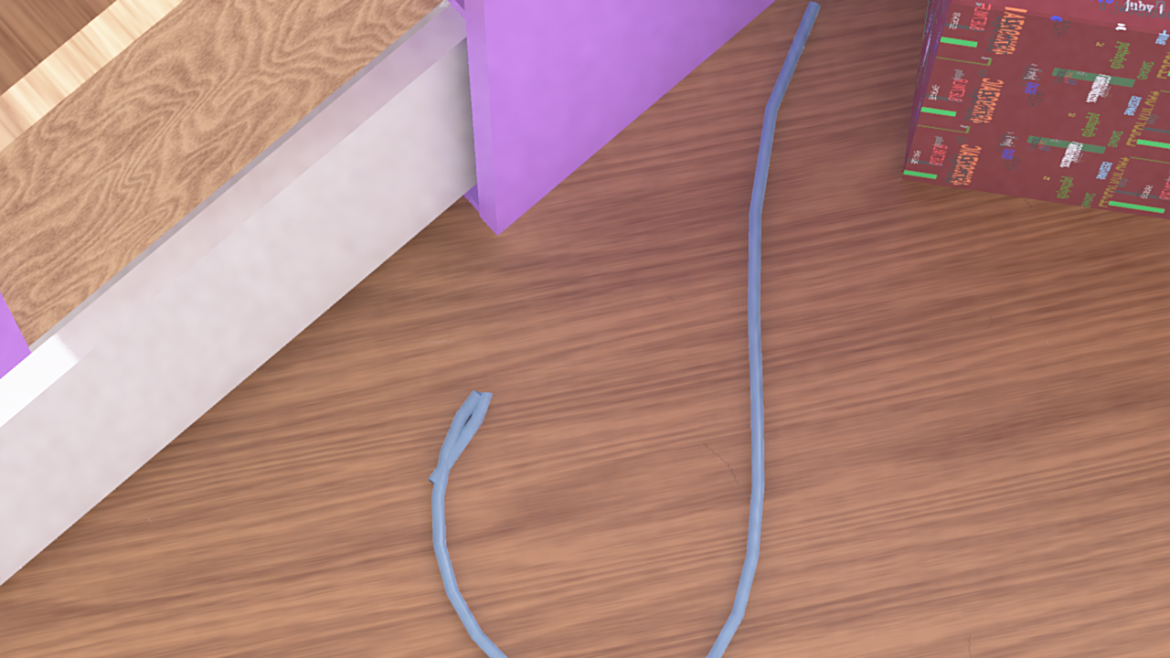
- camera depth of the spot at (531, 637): 1.103 meters.
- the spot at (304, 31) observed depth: 0.906 meters.
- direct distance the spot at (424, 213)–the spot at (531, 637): 0.106 meters.
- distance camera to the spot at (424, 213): 1.107 meters.
